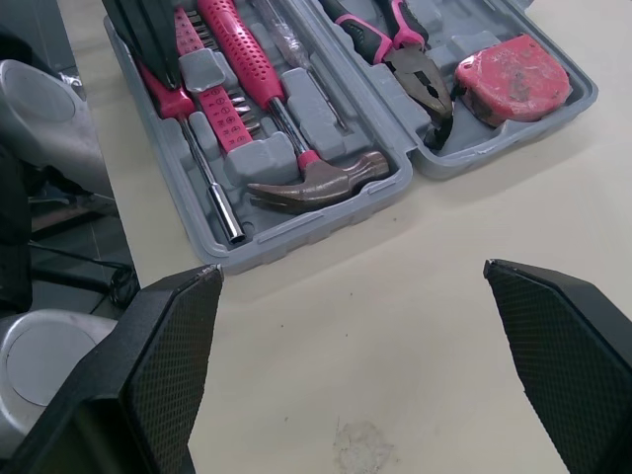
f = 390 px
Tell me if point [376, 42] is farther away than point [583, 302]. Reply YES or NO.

YES

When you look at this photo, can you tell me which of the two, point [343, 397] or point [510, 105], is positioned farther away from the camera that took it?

point [510, 105]

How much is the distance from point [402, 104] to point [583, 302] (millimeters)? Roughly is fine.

183 mm

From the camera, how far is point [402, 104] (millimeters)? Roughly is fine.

227 mm

